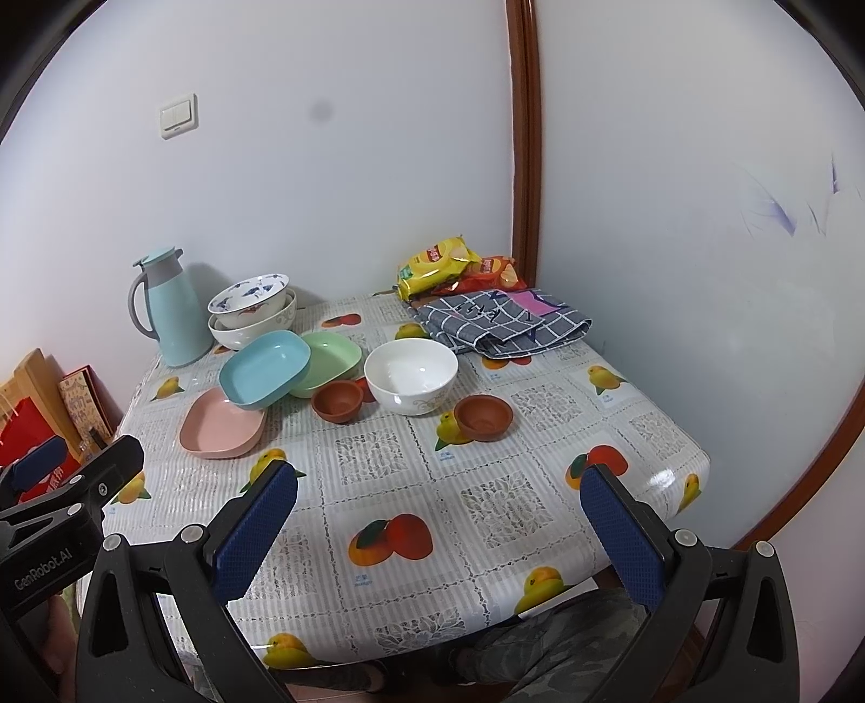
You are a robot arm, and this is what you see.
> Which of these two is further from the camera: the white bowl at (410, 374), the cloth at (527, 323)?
The cloth.
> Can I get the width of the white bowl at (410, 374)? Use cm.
11.7 cm.
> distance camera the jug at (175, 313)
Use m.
0.497 m.
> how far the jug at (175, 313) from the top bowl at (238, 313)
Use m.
0.158 m.
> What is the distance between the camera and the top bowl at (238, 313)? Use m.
0.514 m.
